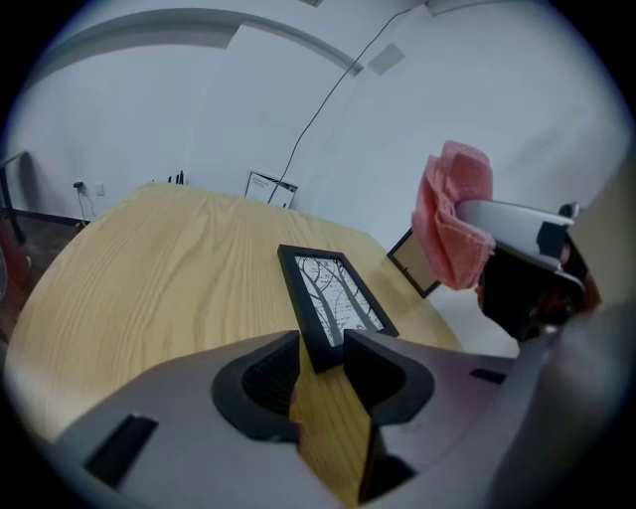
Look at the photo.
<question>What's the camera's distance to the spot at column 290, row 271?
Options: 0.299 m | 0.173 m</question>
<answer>0.173 m</answer>
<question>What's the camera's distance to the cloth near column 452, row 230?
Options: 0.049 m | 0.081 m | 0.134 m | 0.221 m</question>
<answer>0.081 m</answer>
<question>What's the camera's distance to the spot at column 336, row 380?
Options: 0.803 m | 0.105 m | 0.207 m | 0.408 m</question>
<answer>0.105 m</answer>
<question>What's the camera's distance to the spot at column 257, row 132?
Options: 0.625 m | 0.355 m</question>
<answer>0.625 m</answer>
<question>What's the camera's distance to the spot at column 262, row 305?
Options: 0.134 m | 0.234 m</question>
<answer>0.134 m</answer>
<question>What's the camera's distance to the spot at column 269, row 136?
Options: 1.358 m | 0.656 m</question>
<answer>0.656 m</answer>
